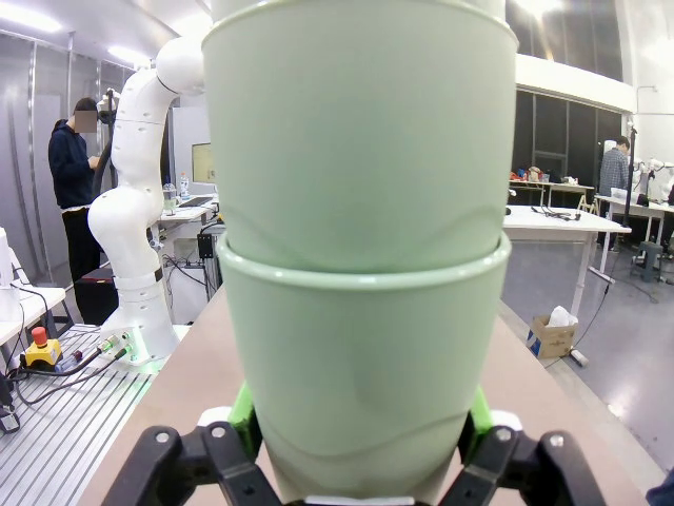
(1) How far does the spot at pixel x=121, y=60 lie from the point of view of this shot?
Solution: The camera is 391.7 cm from the spot at pixel x=121, y=60.
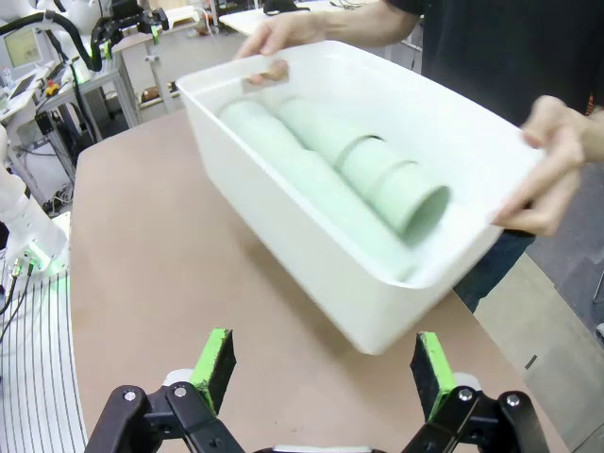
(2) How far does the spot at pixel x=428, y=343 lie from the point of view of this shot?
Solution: The camera is 11.8 cm from the spot at pixel x=428, y=343.
